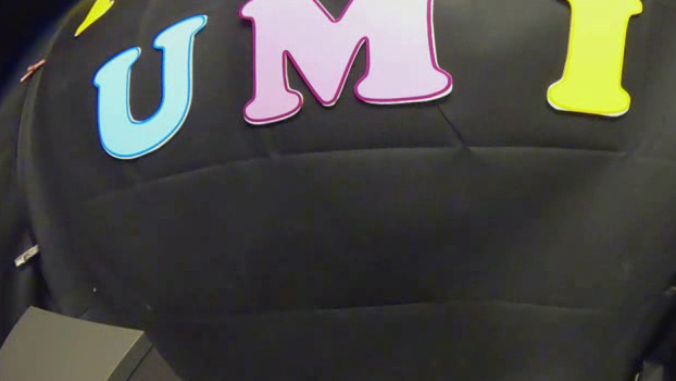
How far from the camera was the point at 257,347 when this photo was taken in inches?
33.11

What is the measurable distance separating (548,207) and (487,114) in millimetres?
225

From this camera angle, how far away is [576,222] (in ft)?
1.811

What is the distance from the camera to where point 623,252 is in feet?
1.771

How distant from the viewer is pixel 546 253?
1.924ft

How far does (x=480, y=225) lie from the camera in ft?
1.970

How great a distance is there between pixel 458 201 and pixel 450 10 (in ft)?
1.267

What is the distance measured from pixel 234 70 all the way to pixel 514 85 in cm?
48.6

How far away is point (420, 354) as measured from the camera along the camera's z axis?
74.8 cm

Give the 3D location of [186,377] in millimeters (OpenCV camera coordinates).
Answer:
(-579, 619, 972)

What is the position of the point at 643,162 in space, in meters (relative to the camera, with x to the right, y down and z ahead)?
(0.537, -0.099, 0.481)

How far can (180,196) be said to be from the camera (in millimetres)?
714

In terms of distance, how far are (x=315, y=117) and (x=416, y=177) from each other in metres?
0.214

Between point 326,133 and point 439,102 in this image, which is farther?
point 326,133

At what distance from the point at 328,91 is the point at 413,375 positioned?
2.551ft

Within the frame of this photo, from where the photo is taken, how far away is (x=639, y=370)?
0.635m

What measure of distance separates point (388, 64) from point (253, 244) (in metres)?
0.455

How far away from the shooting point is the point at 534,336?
662mm

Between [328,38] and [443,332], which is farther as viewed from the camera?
[443,332]

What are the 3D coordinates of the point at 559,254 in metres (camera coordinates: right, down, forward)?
(0.423, 0.130, 0.581)

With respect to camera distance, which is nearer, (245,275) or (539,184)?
(539,184)
